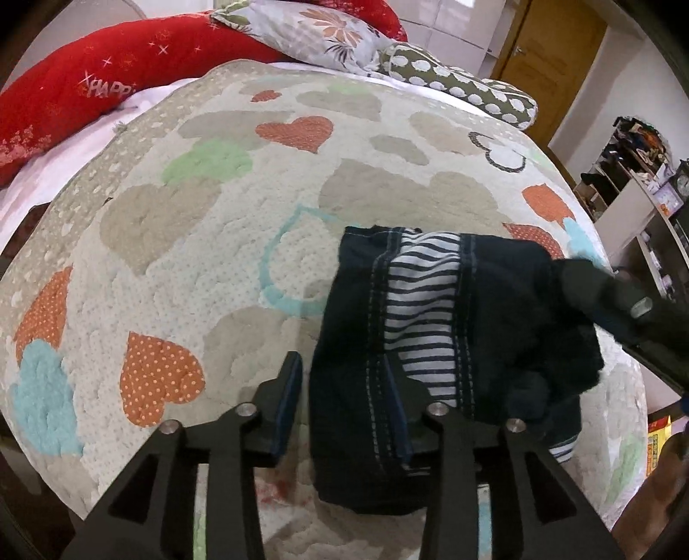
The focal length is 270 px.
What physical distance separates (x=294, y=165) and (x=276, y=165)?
0.054 ft

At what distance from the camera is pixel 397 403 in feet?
0.259

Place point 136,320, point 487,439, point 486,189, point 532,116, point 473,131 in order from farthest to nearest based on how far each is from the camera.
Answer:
1. point 532,116
2. point 473,131
3. point 486,189
4. point 136,320
5. point 487,439

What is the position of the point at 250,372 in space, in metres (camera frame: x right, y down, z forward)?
(-0.048, 0.044, 0.127)

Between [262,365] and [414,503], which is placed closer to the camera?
[414,503]

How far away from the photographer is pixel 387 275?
11.2 centimetres

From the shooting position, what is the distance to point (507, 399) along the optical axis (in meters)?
0.093

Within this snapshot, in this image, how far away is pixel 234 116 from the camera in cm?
26.7

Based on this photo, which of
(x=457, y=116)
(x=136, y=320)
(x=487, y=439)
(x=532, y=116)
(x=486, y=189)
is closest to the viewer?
(x=487, y=439)

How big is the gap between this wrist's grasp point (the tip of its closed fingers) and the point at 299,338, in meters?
0.027

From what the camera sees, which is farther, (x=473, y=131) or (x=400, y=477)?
(x=473, y=131)

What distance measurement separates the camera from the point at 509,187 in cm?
27.2

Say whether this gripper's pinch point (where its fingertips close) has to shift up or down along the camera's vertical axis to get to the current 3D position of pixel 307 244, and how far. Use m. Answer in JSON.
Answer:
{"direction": "up", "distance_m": 0.065}

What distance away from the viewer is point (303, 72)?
399 mm

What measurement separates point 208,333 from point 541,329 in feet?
0.569

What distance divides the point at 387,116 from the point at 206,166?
0.252 meters

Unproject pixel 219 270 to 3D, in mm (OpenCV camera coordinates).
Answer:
(-78, -12, 156)

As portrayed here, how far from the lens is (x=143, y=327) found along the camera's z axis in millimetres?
126

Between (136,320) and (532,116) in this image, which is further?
(532,116)

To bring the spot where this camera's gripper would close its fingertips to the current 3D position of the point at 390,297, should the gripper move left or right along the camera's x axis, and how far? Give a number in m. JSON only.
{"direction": "right", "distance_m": 0.020}

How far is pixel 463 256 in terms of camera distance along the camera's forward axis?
110 millimetres

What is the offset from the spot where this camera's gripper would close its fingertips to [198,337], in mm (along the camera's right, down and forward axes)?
(-80, -7, 1)

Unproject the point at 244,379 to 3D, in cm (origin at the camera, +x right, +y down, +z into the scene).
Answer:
(-5.0, 4.7, 12.5)

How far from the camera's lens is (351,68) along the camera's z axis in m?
0.433

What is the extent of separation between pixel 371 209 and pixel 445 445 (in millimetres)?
180

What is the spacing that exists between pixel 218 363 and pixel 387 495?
104 mm

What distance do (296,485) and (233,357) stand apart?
0.075m
